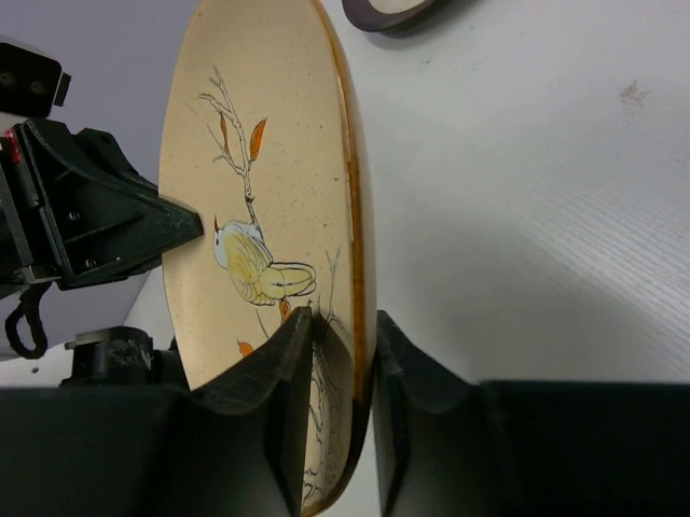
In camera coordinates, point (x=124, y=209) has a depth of 24 centimeters.
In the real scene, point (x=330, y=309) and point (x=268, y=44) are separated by 10 centimeters, point to point.
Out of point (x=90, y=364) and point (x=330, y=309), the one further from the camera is point (x=90, y=364).
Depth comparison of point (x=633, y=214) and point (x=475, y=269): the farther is point (x=475, y=269).
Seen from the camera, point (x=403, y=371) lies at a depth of 9 centimeters.
